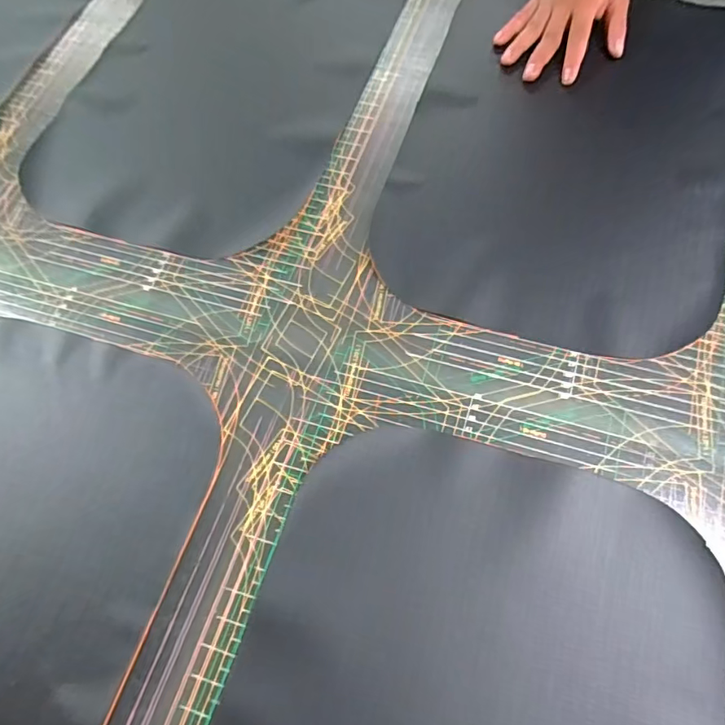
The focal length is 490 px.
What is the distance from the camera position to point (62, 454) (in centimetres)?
42.1

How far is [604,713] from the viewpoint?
0.29m

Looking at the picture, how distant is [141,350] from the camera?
456 mm

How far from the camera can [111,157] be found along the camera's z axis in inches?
21.64

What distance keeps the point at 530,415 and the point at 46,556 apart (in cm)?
40.1

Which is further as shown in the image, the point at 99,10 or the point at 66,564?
the point at 99,10

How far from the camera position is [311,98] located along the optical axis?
61.6cm

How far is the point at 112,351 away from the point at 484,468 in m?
0.34

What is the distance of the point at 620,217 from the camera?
457mm

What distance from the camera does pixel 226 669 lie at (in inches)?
13.27

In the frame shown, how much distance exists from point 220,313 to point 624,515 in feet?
1.25

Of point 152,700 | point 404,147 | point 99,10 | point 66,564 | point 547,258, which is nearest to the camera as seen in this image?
point 152,700

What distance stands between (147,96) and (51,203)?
0.17 meters

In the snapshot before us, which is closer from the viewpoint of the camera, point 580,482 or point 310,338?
point 580,482

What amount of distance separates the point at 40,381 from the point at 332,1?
1.884ft

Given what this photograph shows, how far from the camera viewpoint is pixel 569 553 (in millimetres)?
337

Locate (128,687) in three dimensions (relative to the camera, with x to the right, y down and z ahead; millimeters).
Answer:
(-165, 231, 338)

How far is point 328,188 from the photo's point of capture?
512mm

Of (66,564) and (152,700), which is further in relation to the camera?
(66,564)

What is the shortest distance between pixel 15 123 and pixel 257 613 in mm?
585

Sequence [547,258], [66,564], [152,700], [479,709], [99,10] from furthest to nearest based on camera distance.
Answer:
[99,10] > [547,258] > [66,564] > [152,700] > [479,709]

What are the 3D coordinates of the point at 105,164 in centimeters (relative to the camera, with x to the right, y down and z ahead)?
(-26.2, -20.0, 54.7)

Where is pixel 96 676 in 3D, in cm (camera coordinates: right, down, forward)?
(-18.9, 22.5, 34.4)
